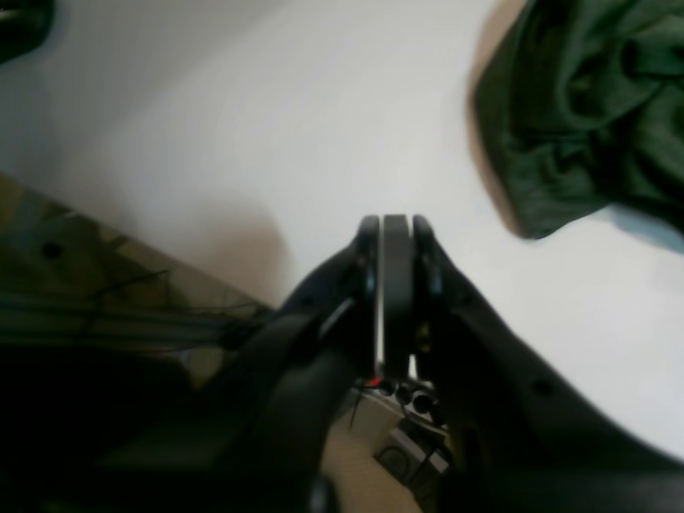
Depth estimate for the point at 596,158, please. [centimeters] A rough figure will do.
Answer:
18 centimeters
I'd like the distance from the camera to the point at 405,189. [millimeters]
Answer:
216 millimeters
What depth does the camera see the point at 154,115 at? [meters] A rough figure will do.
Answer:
0.30 meters
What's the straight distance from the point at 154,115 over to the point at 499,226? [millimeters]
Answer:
256 millimeters
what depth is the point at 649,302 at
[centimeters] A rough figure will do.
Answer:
16 centimeters
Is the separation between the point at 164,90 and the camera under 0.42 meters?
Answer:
yes
